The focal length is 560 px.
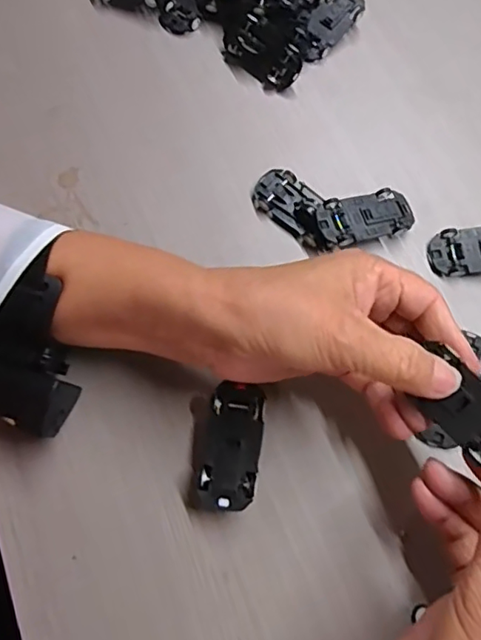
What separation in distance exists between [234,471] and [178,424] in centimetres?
4.5

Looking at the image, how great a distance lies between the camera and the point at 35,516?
1.035ft

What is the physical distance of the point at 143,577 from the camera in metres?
0.309

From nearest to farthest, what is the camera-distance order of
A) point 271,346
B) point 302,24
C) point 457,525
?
1. point 271,346
2. point 457,525
3. point 302,24

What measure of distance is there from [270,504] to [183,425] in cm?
6.4

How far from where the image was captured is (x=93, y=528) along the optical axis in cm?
31.4

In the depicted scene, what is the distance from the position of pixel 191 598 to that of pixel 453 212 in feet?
0.924

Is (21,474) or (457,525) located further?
(21,474)

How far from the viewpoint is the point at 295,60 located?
376mm

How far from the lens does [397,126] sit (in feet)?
1.296

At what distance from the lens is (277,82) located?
384 mm

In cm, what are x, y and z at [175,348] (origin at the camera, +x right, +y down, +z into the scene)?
(-3.2, 1.3, 28.4)

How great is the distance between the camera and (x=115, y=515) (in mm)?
316

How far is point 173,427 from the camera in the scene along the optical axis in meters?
0.328

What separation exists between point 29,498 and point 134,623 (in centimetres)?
8.3

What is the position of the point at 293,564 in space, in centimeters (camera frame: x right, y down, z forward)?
(2.7, 12.5, 31.1)

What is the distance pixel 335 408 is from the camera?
0.331 metres

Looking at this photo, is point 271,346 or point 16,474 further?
point 16,474

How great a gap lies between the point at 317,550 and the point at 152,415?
0.371ft

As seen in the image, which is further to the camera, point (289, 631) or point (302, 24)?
point (302, 24)

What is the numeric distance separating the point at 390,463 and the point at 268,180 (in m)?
0.188

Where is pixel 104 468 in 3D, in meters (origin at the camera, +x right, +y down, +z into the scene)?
(-0.075, 0.080, 0.322)

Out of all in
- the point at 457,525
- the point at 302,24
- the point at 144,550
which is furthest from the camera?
the point at 302,24
